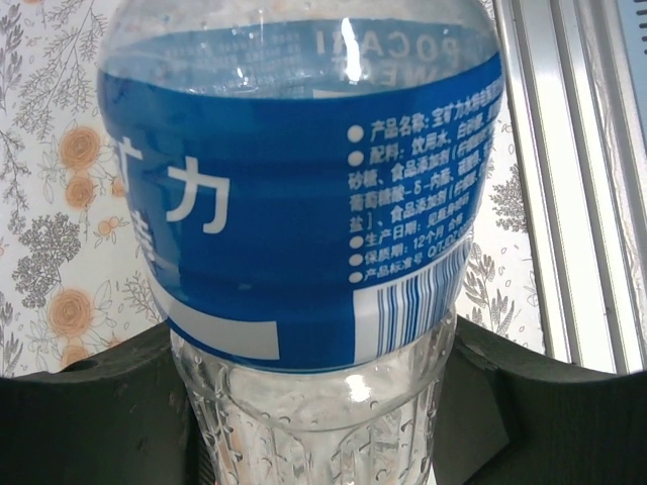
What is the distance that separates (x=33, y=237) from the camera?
13.74 inches

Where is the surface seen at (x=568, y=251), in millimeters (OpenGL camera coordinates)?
(187, -6, -295)

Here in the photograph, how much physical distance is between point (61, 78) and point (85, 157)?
0.084 meters

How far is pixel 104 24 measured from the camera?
368 millimetres

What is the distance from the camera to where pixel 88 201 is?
1.139 ft

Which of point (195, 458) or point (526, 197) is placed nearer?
point (195, 458)

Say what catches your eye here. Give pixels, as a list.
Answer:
- bottle (303,404)
- blue label (303,232)

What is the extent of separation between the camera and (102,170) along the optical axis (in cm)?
34.9

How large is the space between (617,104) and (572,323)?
0.174m

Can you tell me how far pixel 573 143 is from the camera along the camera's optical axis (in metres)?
0.305

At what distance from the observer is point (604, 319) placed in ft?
0.940

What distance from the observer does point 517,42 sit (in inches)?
12.60

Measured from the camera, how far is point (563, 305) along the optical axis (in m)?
0.291

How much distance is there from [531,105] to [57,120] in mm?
413

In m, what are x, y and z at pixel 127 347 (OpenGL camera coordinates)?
(-0.043, -0.023, -0.089)

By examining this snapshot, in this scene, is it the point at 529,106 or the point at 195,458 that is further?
the point at 529,106

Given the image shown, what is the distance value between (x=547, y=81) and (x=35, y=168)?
0.448 metres

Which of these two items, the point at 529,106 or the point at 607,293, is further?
the point at 529,106
